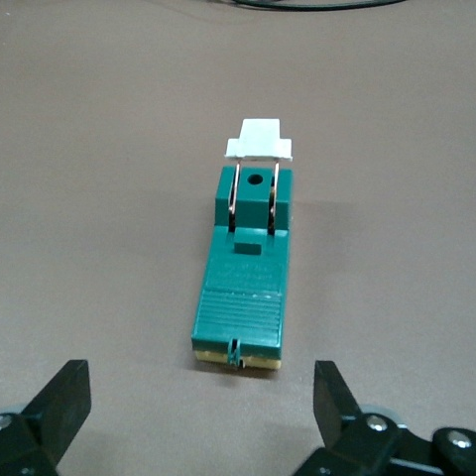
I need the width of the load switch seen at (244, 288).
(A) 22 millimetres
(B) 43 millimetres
(B) 43 millimetres
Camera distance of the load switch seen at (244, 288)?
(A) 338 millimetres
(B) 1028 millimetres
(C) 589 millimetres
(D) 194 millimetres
(D) 194 millimetres
